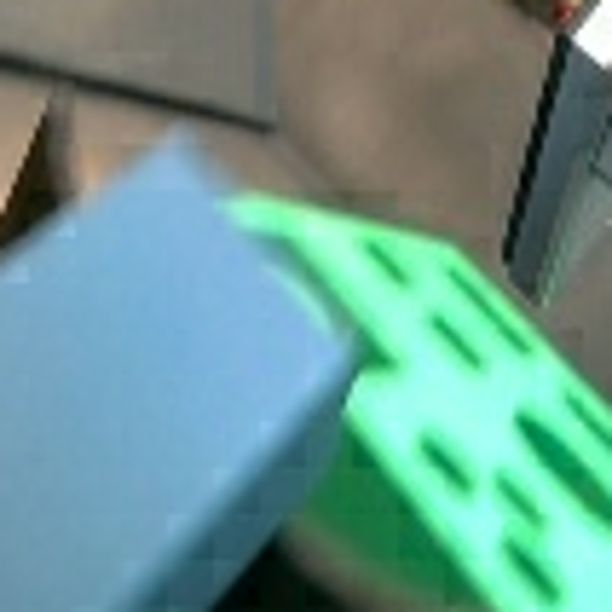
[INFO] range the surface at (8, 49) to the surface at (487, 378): 24.0 centimetres
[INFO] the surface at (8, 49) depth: 40.6 centimetres
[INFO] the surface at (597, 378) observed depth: 55.1 centimetres
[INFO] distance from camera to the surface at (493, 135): 58.9 centimetres
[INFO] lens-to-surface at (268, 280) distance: 15.4 centimetres
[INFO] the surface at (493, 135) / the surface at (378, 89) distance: 8.4 centimetres
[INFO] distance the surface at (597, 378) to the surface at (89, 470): 46.8 centimetres
